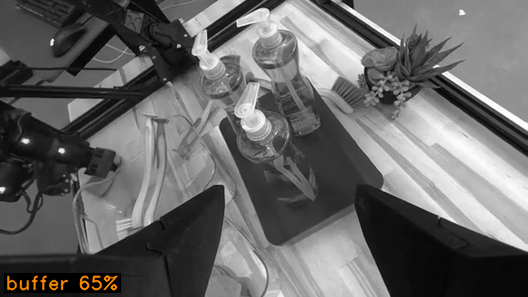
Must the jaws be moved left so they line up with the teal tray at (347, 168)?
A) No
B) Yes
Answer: A
